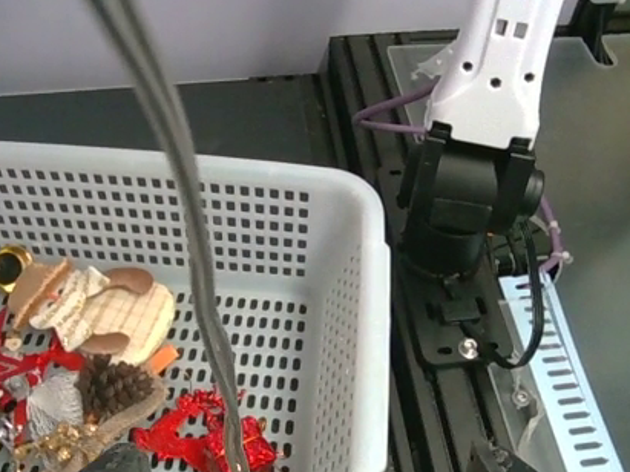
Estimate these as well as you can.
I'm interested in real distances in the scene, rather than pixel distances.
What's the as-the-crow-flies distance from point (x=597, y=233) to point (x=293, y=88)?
That's roughly 33.1 centimeters.
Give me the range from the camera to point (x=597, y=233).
The camera is 52.4 centimeters from point (x=597, y=233).
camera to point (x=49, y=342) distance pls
43.3 centimeters.
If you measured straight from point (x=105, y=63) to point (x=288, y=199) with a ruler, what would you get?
approx 36.4 centimeters
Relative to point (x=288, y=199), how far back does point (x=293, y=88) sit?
Estimated 22.1 centimeters.
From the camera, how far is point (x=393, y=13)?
The depth is 67.2 centimeters.
